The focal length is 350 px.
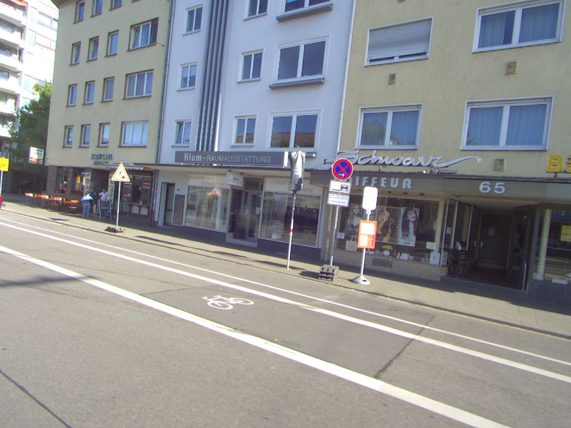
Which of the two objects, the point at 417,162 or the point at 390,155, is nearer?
the point at 417,162

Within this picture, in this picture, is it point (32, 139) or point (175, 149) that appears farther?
point (32, 139)

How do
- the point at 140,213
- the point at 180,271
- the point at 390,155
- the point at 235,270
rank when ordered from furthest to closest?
the point at 140,213 → the point at 390,155 → the point at 235,270 → the point at 180,271

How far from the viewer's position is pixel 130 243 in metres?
13.1

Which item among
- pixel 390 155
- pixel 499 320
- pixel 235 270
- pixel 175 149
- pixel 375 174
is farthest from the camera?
pixel 175 149

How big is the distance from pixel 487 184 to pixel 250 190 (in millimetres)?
10066

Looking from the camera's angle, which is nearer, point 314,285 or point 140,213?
point 314,285

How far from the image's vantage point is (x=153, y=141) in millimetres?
19185

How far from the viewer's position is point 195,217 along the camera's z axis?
17896 millimetres

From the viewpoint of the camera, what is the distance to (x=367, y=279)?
32.8 feet

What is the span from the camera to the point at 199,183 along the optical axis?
17.1 meters

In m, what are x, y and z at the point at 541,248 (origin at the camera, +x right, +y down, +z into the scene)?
(7.24, 0.93, 9.88)

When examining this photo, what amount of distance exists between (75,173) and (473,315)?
2484 centimetres

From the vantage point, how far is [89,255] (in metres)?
9.27

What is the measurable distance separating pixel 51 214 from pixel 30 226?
7.87 metres

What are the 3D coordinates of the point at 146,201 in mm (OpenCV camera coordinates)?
(-7723, -661, 19619)

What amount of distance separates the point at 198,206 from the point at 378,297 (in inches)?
448

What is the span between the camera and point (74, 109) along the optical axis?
78.6ft

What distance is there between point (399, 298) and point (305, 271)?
3.14m

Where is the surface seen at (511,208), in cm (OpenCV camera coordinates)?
(796, -18, 1231)

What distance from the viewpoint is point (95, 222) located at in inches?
755

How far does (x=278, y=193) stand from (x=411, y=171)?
542 cm

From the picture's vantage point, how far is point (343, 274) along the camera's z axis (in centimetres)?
1093
